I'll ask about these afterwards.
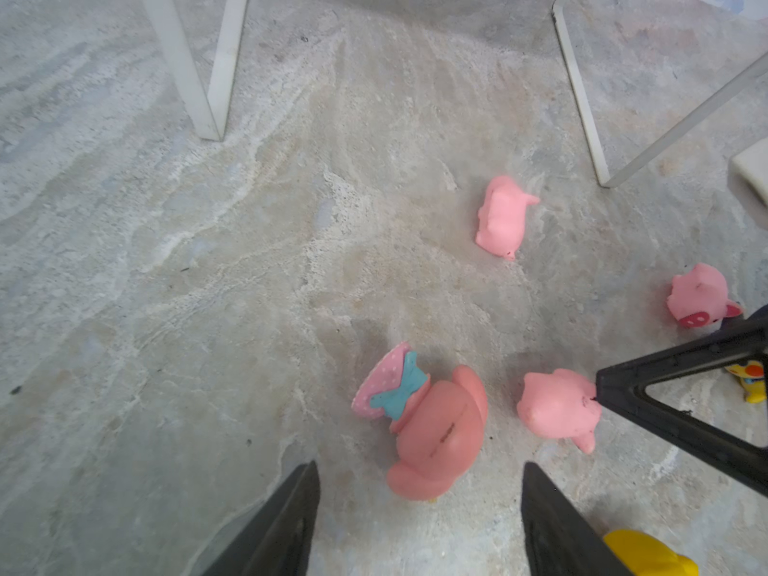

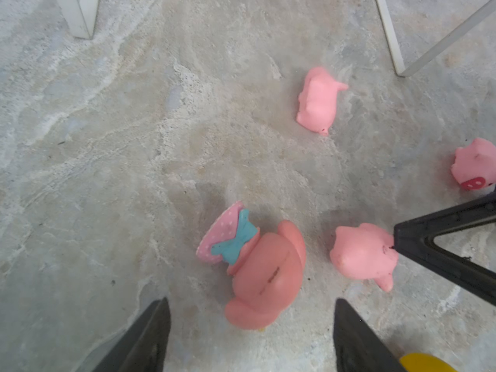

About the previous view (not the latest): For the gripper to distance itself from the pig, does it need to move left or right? Left
